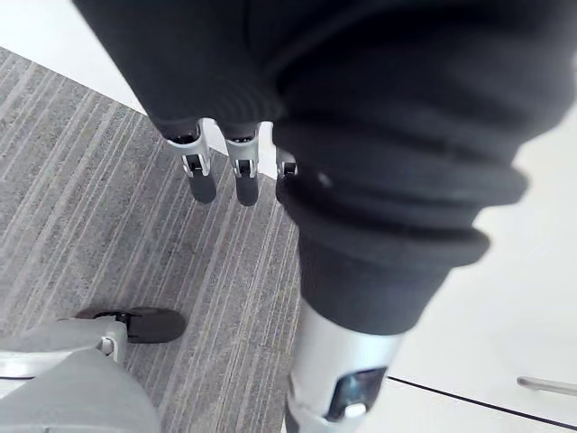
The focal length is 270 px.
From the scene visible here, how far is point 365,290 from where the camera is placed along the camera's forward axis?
6.4cm

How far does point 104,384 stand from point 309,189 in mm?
234

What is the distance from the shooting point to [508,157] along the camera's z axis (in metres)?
0.063

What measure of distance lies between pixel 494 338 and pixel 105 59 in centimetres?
64.2

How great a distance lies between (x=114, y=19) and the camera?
0.187ft

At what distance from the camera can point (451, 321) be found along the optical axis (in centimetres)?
34.1

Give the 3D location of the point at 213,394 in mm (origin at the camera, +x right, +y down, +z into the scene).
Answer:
(-169, 350, 559)

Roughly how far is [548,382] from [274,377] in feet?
1.681

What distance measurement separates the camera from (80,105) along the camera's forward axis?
0.555 meters

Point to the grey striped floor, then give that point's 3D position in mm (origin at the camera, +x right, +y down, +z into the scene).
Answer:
[90, 225], at (-393, 3, 525)

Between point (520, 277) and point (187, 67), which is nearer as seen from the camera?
point (187, 67)

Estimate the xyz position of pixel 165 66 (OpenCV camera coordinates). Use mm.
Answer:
(-33, -39, 69)

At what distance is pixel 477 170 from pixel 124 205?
630mm

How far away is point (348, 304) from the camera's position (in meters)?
0.065

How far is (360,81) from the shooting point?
0.183 ft

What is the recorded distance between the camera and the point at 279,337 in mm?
643

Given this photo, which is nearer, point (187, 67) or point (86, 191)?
point (187, 67)
